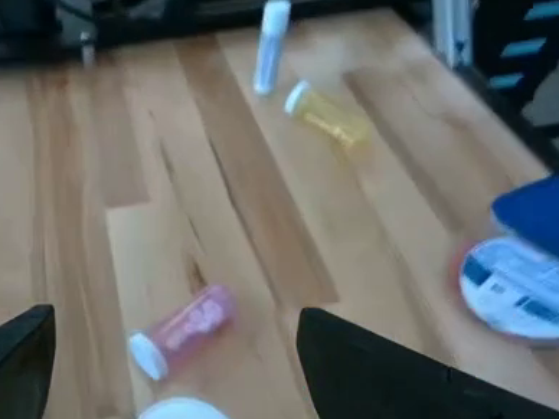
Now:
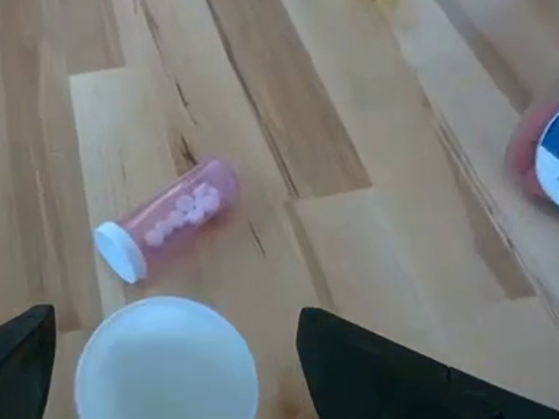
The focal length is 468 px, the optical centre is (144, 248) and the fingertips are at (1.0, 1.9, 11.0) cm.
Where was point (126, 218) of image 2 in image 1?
[152, 329]
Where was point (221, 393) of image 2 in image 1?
out of view
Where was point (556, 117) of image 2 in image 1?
[468, 256]
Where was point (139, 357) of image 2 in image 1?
out of view
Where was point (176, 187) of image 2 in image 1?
[190, 305]
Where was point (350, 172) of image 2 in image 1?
[324, 288]
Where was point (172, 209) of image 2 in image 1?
[186, 321]
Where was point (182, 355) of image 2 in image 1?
out of view
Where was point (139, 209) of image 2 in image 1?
[162, 322]
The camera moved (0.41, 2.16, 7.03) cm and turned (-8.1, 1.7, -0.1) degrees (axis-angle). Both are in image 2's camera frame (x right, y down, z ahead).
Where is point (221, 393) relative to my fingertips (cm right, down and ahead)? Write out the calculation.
Match in image 1: out of view, so can't triangulate
Estimated depth ≈ 11.4 cm
Right of the camera = (x − centre x) × depth / focal length = (221 − 144) × 11.4 / 468 = 1.9 cm
Down from the camera = (y − centre y) × depth / focal length = (393 − 248) × 11.4 / 468 = 3.5 cm
From the fingertips = (right, down, depth) − fingertips = (1.9, 3.5, 11.4) − (1.0, 1.9, 11.0) = (0.9, 1.6, 0.4) cm
Is that point where the fingertips would close? maybe
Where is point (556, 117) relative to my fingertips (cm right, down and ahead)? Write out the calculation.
Match in image 1: (468, 256)
Lens distortion: small
Corrected for the turn = (468, 256) rotated by (8.1, -1.7, 0.1) degrees = (450, 191)
Shift in x = 450 − 556 = -106 px
Pixels from centre = 450 − 144 = 306 px
Depth = (focal length × move right − pixels from centre × move ahead) / shift = (468 × 0.41 − 306 × 7.03) / (-106) = (191.88 − 2151.18) / (-106) = -1959.3 / (-106) = 18.5 cm
Right of the camera ≈ 16.5 cm
Down from the camera ≈ -5.3 cm
From the fingertips = (right, down, depth) − fingertips = (16.5, -5.3, 18.5) − (1.0, 1.9, 11.0) = (15.5, -7.2, 7.5) cm
Is that point where the fingertips would close? no
